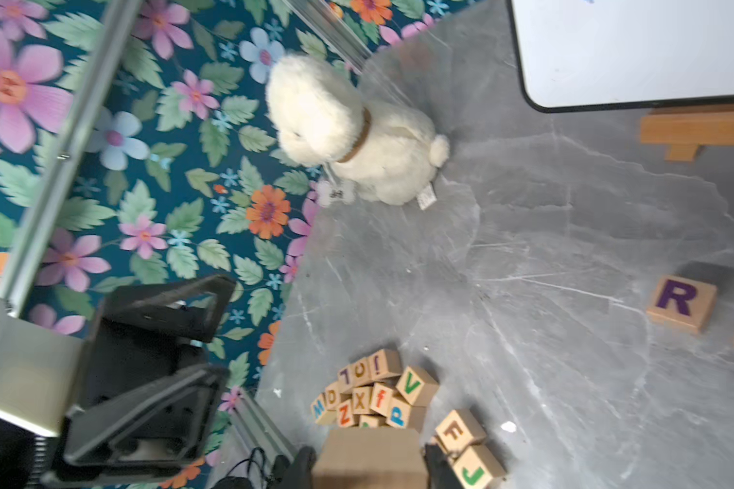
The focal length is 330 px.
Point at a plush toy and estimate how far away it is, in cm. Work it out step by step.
Pixel: (382, 147)
Edges: (266, 90), (433, 176)
Apparent size = √((433 − 266)² + (176 − 90)²) = 188 px
Real size ≈ 22.6 cm
Depth = focal length × real size / apparent size = 330 × 22.6 / 188 = 39.7 cm
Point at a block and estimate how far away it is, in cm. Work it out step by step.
Pixel: (683, 299)
Edges: (674, 326), (689, 279)
Apparent size = √((689 − 674)² + (326 − 279)²) = 49 px
Real size ≈ 3.2 cm
Depth = focal length × real size / apparent size = 330 × 3.2 / 49 = 21.6 cm
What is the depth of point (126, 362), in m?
0.194
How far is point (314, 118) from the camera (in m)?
0.334
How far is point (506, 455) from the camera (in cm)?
30.2
